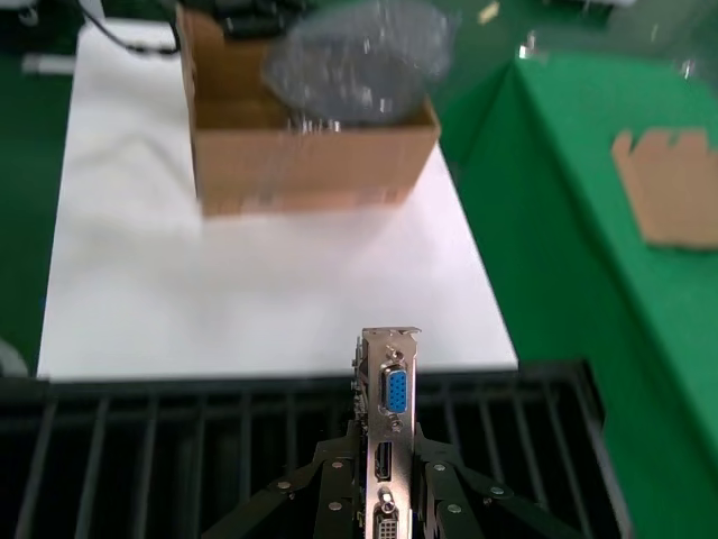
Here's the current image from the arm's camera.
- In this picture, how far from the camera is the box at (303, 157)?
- In camera coordinates, the box at (303, 157) has a depth of 57.3 centimetres.
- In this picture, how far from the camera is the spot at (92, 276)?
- In camera coordinates, the spot at (92, 276) has a depth of 54.7 centimetres.
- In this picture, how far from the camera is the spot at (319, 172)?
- In camera coordinates, the spot at (319, 172) has a depth of 60.3 centimetres.
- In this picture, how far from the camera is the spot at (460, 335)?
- In camera coordinates, the spot at (460, 335) has a depth of 63.3 centimetres.
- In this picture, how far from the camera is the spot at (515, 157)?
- In camera coordinates, the spot at (515, 157) has a depth of 104.9 centimetres.
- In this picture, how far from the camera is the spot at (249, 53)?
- In camera coordinates, the spot at (249, 53) has a depth of 65.1 centimetres.
